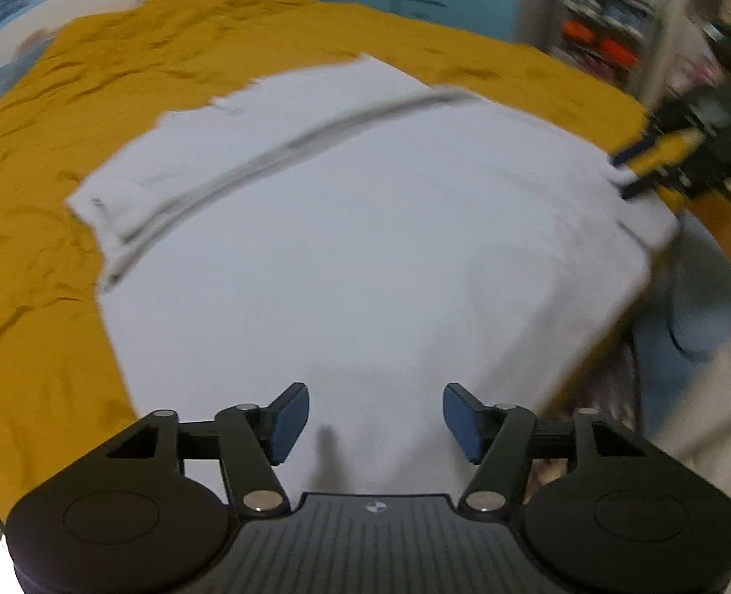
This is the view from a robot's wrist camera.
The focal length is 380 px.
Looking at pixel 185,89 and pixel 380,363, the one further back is pixel 185,89.
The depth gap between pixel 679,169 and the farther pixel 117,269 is sixty-four millimetres.
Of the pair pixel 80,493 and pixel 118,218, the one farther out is pixel 118,218.
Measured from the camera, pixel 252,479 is sixty-eight millimetres away.
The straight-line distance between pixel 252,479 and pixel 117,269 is two hundred eighty-six millimetres.
